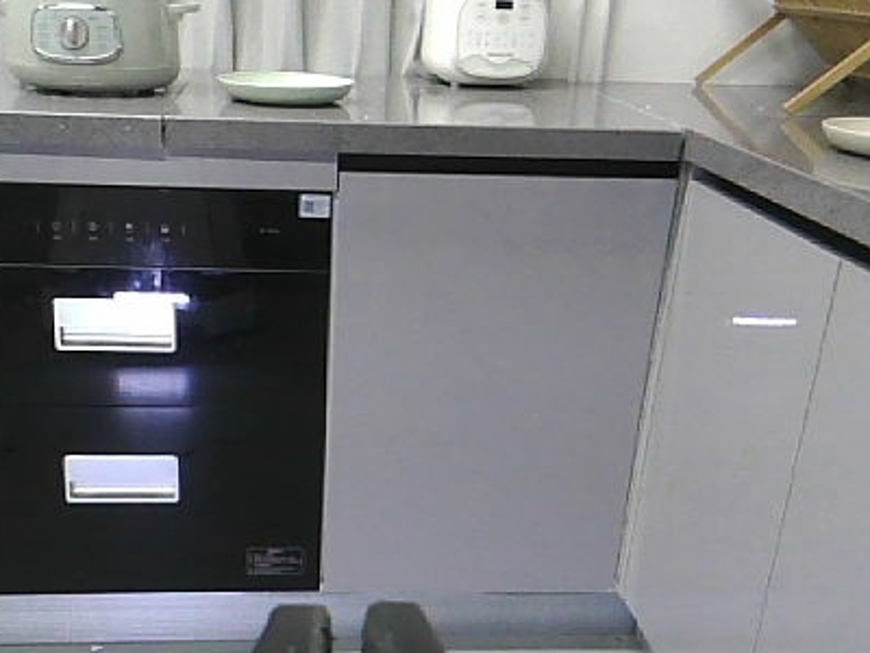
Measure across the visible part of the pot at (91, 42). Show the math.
Physical size ≈ 24.2 cm
Edges: (5, 38), (177, 46)
Apparent size = √((177 - 5)² + (46 - 38)²) = 172 px
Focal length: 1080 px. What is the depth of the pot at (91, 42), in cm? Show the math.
Distance from the camera = focal length × physical size / apparent size = 1080 × 24.2 / 172 = 152.0 cm
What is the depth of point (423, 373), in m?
1.528
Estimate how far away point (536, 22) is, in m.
1.760
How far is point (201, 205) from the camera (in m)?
1.408
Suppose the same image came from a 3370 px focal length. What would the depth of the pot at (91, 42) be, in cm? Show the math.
Distance from the camera = focal length × physical size / apparent size = 3370 × 24.2 / 172 = 474.2 cm
